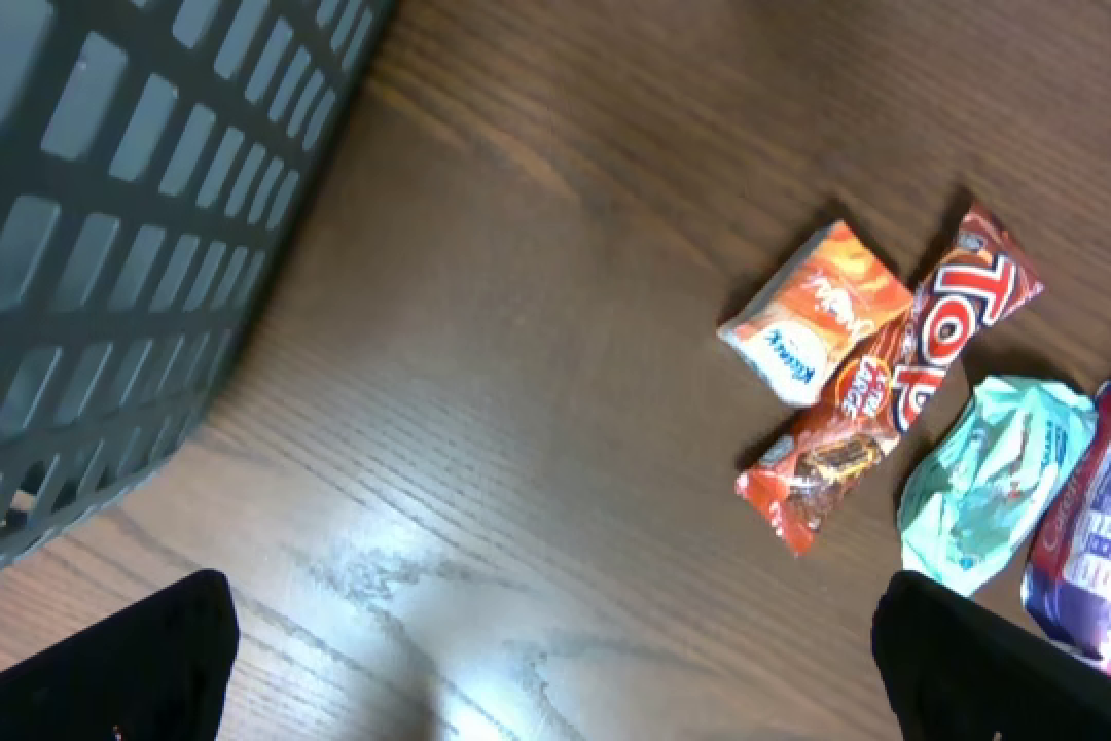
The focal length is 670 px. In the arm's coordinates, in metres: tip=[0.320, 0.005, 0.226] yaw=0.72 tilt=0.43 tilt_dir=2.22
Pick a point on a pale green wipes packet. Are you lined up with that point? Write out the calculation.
Pale green wipes packet: pixel (988, 480)
Spot straight below the gripper: (532, 426)
Gap right in the image ~ 0.209 m
Gap up in the image ~ -0.020 m
Image right, in the arm's axes = (cos(yaw), sin(yaw)) = (cos(0.72), sin(0.72)) = (0.752, 0.659)
Image up, in the arm's axes = (-sin(yaw), cos(yaw)) = (-0.659, 0.752)
Move = gap right * image right + gap up * image up = 0.209 * (0.752, 0.659) + (-0.020) * (-0.659, 0.752) = (0.170, 0.123) m
New position = tip + move = (0.320, 0.005) + (0.170, 0.123) = (0.490, 0.128) m
Length of the move = sqrt(0.170**2 + 0.123**2) = 0.210 m
Lined up (within 0.02 m)? 0.210 >= 0.02, so no
